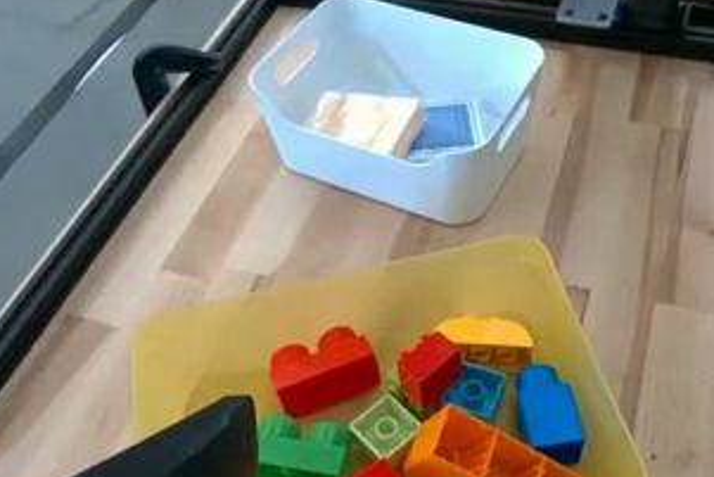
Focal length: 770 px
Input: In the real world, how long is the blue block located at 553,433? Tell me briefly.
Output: That's around 2.3 in.
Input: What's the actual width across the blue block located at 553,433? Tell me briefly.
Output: It's about 1.4 in across.
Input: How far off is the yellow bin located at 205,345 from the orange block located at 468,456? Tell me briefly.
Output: They're about 7.3 in apart.
